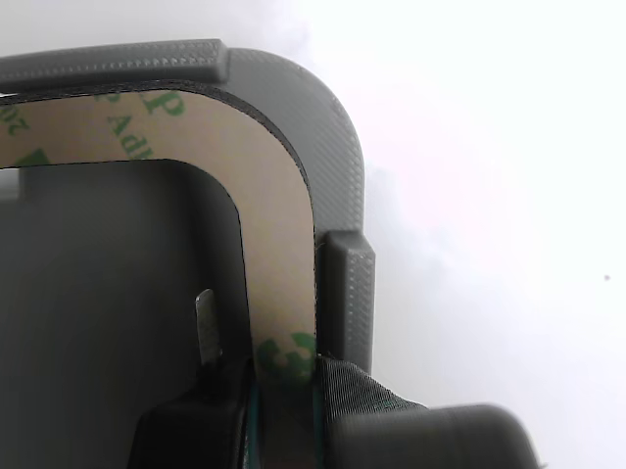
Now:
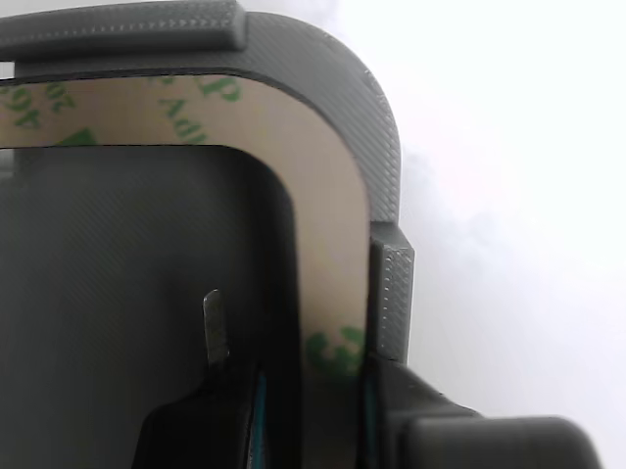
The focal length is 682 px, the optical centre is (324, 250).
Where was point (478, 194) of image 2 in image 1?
[439, 204]
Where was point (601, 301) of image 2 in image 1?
[557, 299]
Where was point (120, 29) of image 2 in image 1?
[119, 66]
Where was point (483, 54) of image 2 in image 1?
[442, 76]
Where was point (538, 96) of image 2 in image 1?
[493, 112]
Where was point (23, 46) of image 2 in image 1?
[33, 80]
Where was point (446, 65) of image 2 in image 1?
[407, 87]
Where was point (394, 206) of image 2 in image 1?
[358, 216]
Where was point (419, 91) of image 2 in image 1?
[383, 112]
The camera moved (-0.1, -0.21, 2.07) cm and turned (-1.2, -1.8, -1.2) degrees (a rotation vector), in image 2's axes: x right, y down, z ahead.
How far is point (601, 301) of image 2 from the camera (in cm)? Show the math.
In image 1: (557, 299)
Lens distortion: too large to triangulate
Estimated depth ≈ 20.6 cm
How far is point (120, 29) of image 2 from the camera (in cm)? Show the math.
In image 1: (119, 66)
Lens distortion: too large to triangulate
Estimated depth ≈ 11.5 cm
